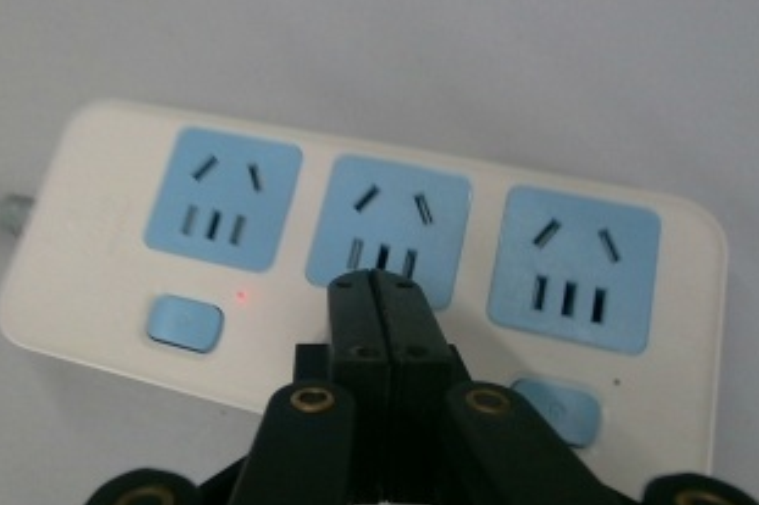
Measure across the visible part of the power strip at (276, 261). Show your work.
Real size ≈ 16.3 cm
Endpoints: (35, 208), (719, 361)
Apparent size = √((719 - 35)² + (361 - 208)²) = 701 px
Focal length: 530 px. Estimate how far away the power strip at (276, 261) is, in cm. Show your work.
Depth = focal length × real size / apparent size = 530 × 16.3 / 701 = 12.3 cm
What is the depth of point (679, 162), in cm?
14.9
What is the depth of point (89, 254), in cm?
13.2
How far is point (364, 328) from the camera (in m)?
0.081
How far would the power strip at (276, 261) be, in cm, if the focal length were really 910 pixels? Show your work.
Depth = focal length × real size / apparent size = 910 × 16.3 / 701 = 21.2 cm
